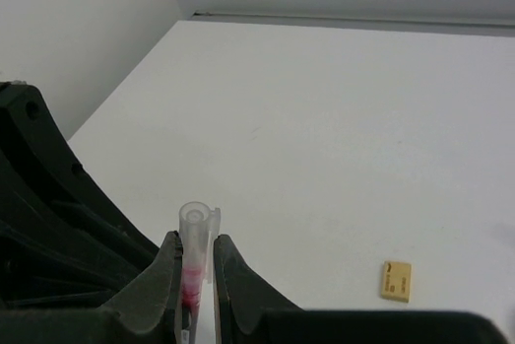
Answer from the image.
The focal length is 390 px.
Based on the photo, the length of the tan eraser is estimated at 1.3 inches.
The estimated depth of the tan eraser from the camera is 13.3 inches.
The pink pen lies at roughly 5.4 inches from the camera.
